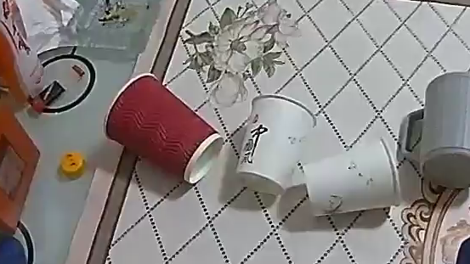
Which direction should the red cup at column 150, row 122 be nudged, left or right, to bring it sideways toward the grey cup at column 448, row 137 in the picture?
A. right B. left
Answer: A
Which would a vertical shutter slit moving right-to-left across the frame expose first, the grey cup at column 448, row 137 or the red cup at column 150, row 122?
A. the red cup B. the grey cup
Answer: B
